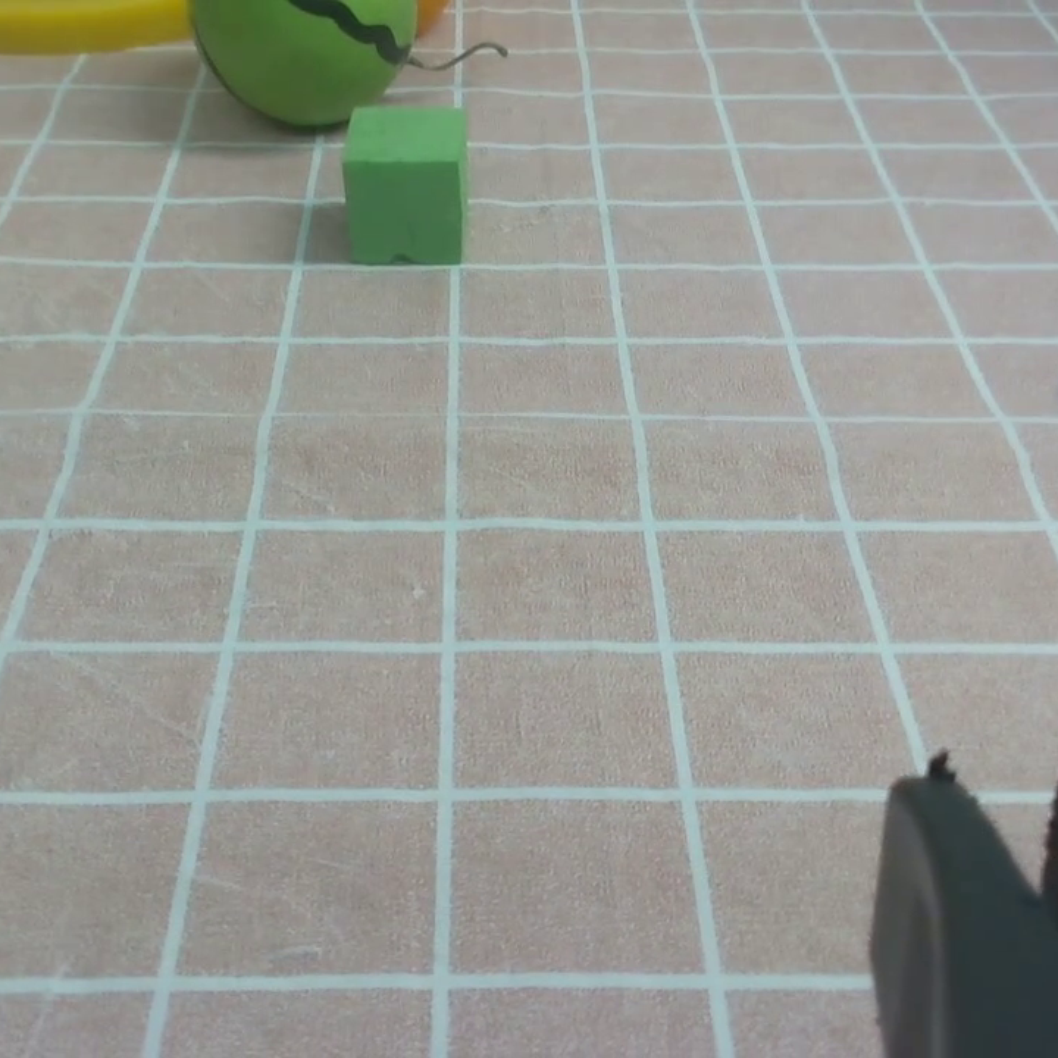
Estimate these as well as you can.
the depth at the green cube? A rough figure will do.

388 millimetres.

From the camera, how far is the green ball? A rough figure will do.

The green ball sits about 430 millimetres away.

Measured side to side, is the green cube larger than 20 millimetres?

Yes.

